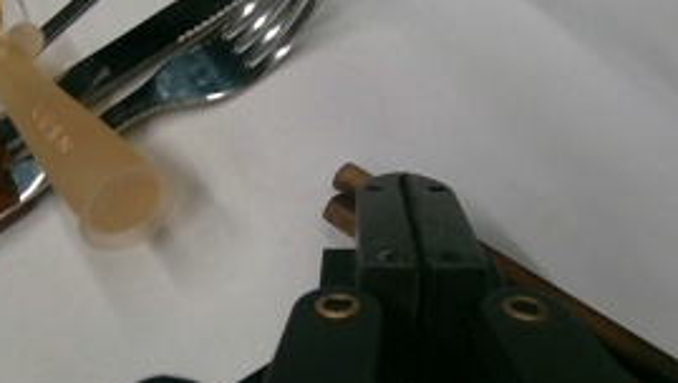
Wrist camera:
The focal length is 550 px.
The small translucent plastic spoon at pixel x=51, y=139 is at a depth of 5 in.
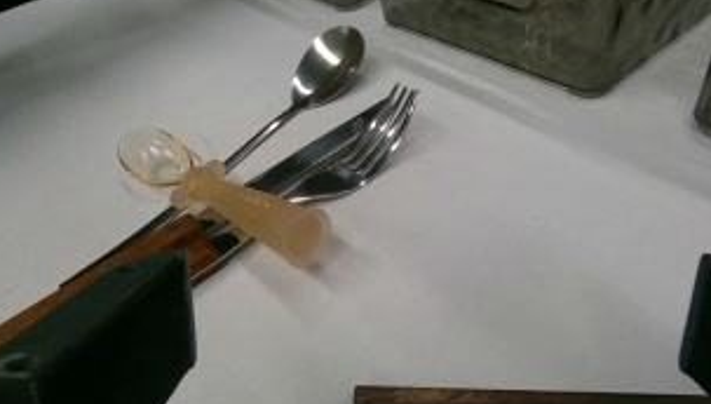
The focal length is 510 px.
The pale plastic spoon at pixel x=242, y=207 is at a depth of 7 in.
